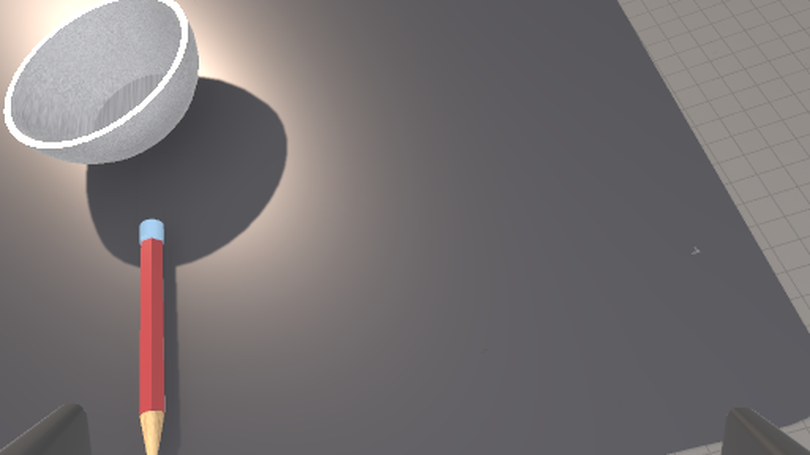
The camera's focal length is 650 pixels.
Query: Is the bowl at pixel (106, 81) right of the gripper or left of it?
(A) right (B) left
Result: (B) left
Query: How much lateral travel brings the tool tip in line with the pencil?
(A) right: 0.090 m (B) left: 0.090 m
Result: (B) left: 0.090 m
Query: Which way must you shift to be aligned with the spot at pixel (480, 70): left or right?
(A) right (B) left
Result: (A) right
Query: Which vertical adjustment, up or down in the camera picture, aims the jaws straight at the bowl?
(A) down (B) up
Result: (B) up
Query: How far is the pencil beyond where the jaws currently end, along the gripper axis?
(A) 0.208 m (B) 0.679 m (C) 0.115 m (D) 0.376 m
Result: (C) 0.115 m
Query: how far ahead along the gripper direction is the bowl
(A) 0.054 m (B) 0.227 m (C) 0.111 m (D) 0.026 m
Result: (B) 0.227 m
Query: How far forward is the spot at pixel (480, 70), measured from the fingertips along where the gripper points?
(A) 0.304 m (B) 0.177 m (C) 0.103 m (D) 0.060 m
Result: (B) 0.177 m
